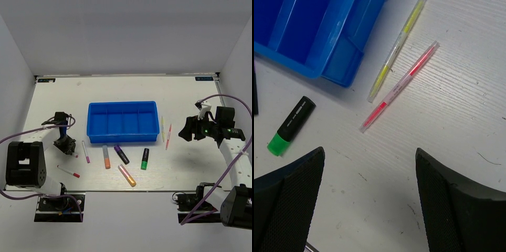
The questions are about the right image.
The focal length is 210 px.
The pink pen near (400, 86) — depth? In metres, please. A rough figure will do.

~0.27 metres

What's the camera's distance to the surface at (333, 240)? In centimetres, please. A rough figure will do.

~31 centimetres

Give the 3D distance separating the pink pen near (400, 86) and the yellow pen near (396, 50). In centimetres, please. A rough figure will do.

~5 centimetres

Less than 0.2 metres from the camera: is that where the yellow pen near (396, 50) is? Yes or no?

No

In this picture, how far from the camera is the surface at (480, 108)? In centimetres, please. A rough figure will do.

~25 centimetres

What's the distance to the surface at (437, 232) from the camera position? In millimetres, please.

~93 millimetres

